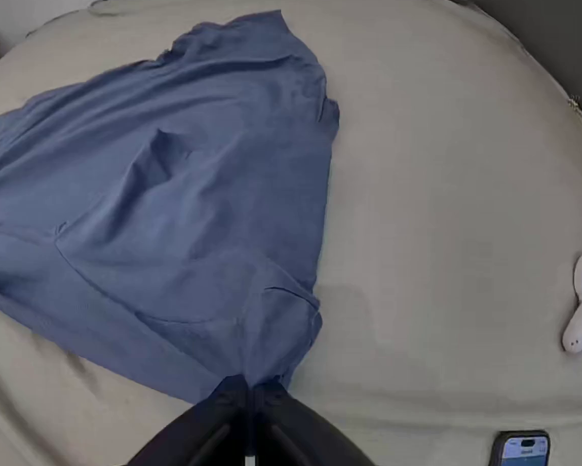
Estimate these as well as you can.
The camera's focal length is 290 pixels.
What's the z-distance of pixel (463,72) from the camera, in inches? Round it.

The camera is 15 in from pixel (463,72).

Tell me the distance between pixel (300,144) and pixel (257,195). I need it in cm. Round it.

Estimated: 8 cm.

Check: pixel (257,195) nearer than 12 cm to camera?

No

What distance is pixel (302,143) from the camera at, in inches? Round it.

It's roughly 11 in from the lens.

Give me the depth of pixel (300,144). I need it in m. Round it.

Maybe 0.28 m.

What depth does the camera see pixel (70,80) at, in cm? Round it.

Depth: 40 cm.

